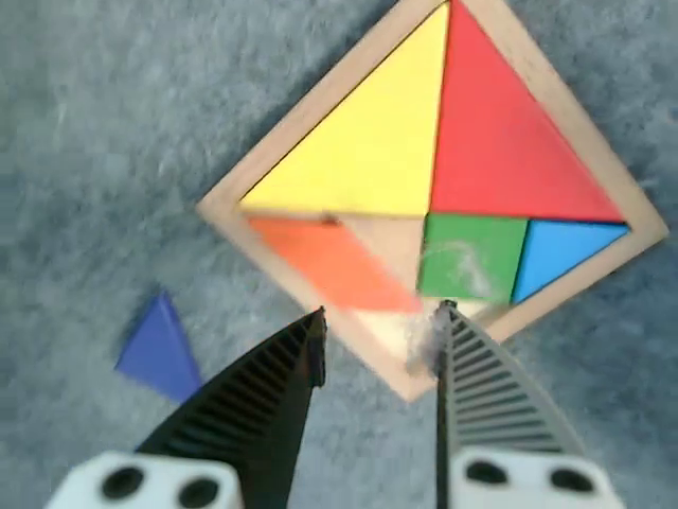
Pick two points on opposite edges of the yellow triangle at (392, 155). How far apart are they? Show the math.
True size ≈ 4.3 cm
Edge pixels: (341, 102), (431, 194)
Size in the image = √((431 − 341)² + (194 − 102)²) = 129 px
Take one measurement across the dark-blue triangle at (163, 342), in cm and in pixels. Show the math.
True size ≈ 3.3 cm
Edge pixels: (130, 324), (195, 360)
Size in the image = √((195 − 130)² + (360 − 324)²) = 74 px
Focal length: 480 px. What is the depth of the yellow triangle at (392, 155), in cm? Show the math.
Distance from the camera = focal length × true size ÷ size in the image = 480 × 4.3 ÷ 129 = 16.0 cm
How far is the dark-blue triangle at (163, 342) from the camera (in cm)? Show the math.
Distance from the camera = focal length × true size ÷ size in the image = 480 × 3.3 ÷ 74 = 21.4 cm
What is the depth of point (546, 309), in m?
0.18
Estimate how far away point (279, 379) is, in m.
0.11
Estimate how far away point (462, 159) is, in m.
0.16
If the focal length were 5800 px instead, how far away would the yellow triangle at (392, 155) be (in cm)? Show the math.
Distance from the camera = focal length × true size ÷ size in the image = 5800 × 4.3 ÷ 129 = 193.3 cm
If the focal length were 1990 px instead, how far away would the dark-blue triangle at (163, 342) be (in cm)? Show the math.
Distance from the camera = focal length × true size ÷ size in the image = 1990 × 3.3 ÷ 74 = 88.7 cm
